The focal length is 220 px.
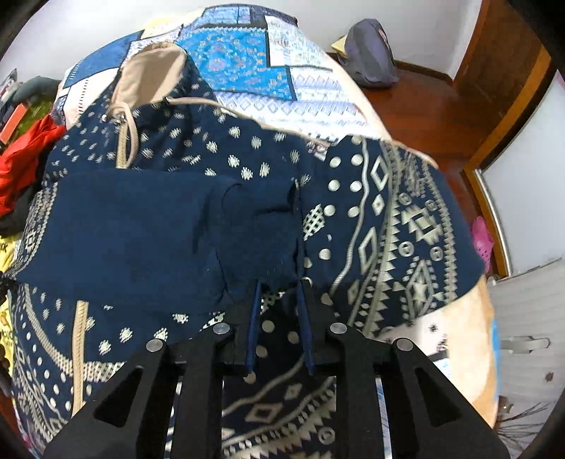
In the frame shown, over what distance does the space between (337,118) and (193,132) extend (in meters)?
0.171

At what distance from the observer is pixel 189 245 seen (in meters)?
0.145

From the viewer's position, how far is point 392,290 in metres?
0.132

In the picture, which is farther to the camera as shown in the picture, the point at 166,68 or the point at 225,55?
the point at 225,55

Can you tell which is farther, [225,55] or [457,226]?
[225,55]

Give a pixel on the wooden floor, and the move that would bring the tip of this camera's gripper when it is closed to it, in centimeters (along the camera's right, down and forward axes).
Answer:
(434,106), offset (101.2, -85.5, 79.9)

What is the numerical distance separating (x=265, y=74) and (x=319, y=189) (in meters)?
0.278

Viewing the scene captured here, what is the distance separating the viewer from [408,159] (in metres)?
0.171

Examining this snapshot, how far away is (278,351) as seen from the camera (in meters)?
0.118

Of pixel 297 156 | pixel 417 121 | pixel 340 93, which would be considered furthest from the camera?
pixel 417 121

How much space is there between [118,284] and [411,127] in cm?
121.7

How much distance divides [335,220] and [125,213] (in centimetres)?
16.5

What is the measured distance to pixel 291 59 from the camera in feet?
0.994

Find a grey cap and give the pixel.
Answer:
[371,53]

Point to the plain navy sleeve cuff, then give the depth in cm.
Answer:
[258, 233], 14.5 cm

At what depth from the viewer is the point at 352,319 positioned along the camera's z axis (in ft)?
0.414

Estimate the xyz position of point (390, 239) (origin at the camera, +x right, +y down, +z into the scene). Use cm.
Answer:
(8.4, 0.3, 14.4)

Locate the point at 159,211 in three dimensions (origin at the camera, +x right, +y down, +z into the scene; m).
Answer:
(-0.090, -0.018, 0.151)

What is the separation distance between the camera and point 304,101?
262 mm

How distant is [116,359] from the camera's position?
103mm
